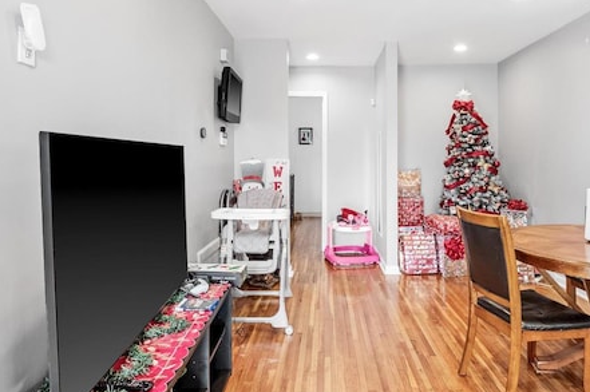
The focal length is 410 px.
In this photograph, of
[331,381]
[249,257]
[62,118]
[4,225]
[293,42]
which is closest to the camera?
[4,225]

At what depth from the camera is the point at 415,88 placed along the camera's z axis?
553 centimetres

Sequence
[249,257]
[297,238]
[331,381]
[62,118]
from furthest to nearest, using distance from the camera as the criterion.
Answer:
[297,238]
[249,257]
[331,381]
[62,118]

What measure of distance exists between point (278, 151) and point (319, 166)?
4.58 meters

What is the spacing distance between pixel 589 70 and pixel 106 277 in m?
4.16

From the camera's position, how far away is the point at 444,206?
206 inches

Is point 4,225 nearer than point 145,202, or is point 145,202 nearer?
point 4,225

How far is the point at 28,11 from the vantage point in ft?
4.19

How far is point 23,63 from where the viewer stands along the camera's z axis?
1332mm

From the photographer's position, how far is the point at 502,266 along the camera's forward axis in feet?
6.91

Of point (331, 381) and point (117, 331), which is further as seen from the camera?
point (331, 381)

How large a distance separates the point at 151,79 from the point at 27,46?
3.45 ft

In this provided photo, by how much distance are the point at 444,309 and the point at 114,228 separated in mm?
3053

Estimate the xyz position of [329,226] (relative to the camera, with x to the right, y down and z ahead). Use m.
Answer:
(0.47, 0.40, 5.48)

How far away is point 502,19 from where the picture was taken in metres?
3.67

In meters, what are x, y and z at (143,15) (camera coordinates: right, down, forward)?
(-0.83, -1.00, 2.23)

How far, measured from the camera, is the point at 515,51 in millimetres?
4816

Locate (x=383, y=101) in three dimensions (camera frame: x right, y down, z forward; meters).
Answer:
(1.05, -1.13, 4.72)

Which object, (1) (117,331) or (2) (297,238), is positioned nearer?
(1) (117,331)

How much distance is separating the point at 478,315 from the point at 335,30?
2967 millimetres

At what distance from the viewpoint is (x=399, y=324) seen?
3.29 m

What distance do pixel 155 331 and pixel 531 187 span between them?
447 cm

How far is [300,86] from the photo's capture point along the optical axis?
5698 mm
